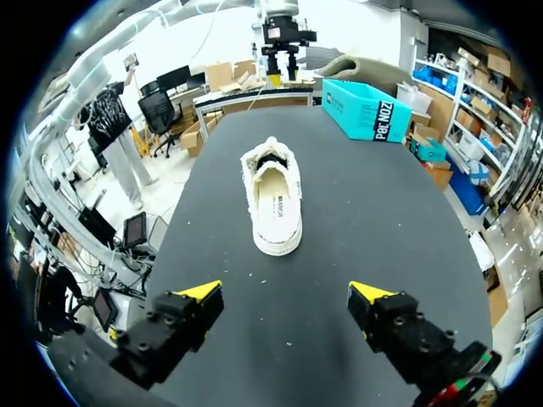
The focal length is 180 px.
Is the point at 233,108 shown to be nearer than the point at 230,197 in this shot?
No

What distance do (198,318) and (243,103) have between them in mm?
1614

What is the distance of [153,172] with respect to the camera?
1.803 metres

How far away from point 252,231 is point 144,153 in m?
3.301

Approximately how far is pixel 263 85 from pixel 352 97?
1.134 metres

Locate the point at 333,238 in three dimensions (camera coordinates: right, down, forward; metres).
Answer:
(0.084, 0.037, 0.284)

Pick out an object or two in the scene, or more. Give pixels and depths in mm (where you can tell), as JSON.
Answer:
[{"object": "teal shoebox", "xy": [366, 105], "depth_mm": 396}, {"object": "shoe", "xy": [273, 197]}]

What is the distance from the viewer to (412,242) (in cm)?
26.5

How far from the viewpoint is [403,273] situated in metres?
0.232

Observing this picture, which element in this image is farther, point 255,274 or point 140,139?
point 140,139

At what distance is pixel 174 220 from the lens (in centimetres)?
32.7

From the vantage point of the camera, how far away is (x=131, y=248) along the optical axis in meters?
0.761

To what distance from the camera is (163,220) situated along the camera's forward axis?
0.988 meters

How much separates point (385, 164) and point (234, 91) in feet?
4.405

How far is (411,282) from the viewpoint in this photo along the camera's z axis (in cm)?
22.0

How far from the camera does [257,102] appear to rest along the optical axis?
1230mm

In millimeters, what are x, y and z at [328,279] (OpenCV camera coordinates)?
(66, 92, 242)

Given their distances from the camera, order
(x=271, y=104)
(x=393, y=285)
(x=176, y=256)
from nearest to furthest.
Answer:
1. (x=393, y=285)
2. (x=176, y=256)
3. (x=271, y=104)
